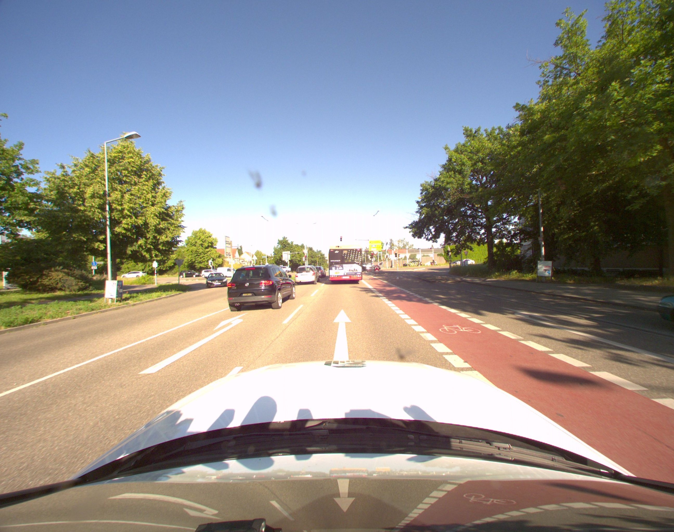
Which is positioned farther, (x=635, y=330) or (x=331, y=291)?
(x=331, y=291)

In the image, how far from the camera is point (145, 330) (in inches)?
272

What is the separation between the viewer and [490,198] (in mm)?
13054

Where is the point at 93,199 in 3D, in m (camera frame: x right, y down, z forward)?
(-12.32, -3.19, 12.50)

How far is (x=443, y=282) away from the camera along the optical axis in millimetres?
18908

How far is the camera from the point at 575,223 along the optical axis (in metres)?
15.0

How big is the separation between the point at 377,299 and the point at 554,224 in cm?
1254

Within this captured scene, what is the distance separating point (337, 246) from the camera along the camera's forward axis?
755 inches

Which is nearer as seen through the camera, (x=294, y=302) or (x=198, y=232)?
(x=294, y=302)

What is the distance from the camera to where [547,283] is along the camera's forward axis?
13.3 metres

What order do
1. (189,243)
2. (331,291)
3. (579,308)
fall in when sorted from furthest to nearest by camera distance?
(189,243), (331,291), (579,308)

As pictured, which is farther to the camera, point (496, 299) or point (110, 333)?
point (496, 299)

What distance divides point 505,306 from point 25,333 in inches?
604

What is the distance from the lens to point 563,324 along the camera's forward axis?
6.15m

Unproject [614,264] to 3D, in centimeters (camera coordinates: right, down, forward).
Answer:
(2044, 2, 1890)

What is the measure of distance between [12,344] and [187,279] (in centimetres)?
3911

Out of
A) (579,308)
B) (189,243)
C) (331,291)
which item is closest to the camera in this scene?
(579,308)

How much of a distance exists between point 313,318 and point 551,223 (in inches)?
639

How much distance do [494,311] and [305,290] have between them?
11040 mm

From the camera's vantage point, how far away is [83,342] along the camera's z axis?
6.14 metres

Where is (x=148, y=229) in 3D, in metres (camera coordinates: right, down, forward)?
(-10.89, -1.97, 14.22)

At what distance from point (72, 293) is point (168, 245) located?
9354 mm

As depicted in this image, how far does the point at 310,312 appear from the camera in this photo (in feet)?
27.1
